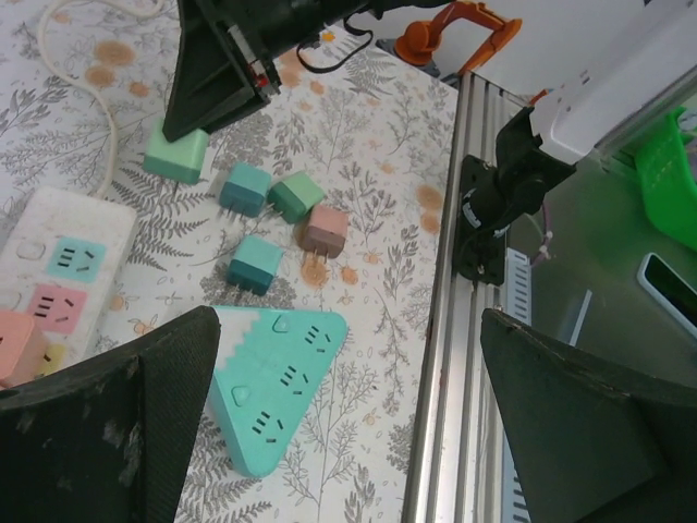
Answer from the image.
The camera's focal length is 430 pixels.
- Estimate depth: the spot at pixel column 298, row 227.
- Approximately 459 mm
- Taking the spot at pixel column 195, row 368 as the closer one, how much farther is the spot at pixel column 164, row 122?
- Approximately 204 mm
- Report the depth value at the spot at pixel column 70, row 295.
- Approximately 318 mm
- Along the viewing direction, how far away is the spot at pixel column 621, row 373?
- Approximately 87 mm
- Camera distance of the spot at pixel column 620, row 331?
- Approximately 572 mm
- distance camera the spot at pixel column 586, row 258
- Approximately 617 mm
